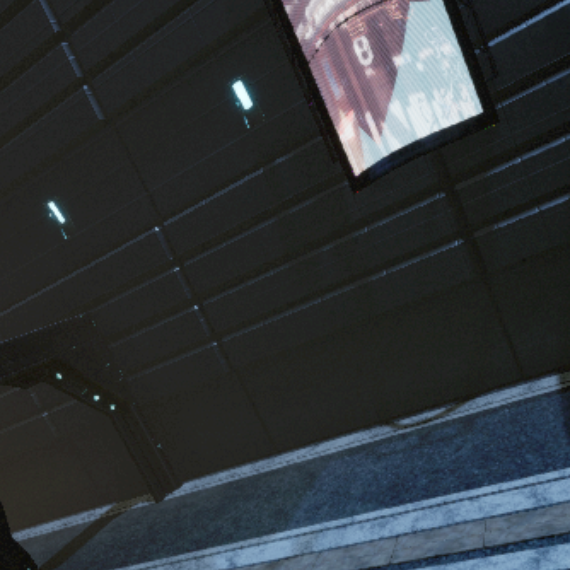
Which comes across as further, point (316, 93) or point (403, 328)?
point (403, 328)

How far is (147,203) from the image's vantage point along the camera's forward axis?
12.8m

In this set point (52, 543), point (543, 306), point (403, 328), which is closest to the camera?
point (543, 306)

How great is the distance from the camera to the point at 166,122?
1223cm

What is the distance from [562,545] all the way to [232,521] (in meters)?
6.47

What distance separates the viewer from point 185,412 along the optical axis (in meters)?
13.7

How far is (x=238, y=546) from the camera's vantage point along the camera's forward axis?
8987 millimetres

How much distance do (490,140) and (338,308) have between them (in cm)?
423

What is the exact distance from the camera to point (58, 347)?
12.7m

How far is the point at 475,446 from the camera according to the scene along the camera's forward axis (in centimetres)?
854

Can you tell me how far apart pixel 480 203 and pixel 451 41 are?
2.76m

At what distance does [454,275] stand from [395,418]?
11.4 feet

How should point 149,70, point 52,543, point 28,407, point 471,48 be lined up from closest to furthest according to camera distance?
point 471,48 < point 149,70 < point 52,543 < point 28,407

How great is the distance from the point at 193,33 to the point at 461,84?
17.1 ft

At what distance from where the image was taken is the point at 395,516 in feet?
24.8

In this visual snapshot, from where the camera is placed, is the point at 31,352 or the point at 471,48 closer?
the point at 471,48

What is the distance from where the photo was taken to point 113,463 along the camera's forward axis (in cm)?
1505

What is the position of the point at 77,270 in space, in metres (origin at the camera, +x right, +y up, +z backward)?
(-4.89, 0.24, -13.86)

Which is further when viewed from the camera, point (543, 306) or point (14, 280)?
point (14, 280)

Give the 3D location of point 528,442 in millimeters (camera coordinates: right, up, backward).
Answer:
(3760, -2440, -7847)

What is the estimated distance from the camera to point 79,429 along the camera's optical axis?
1497cm

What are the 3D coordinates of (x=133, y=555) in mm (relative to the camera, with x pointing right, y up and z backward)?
(-3030, -5499, -10791)

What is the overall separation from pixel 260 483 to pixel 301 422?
1.73 meters
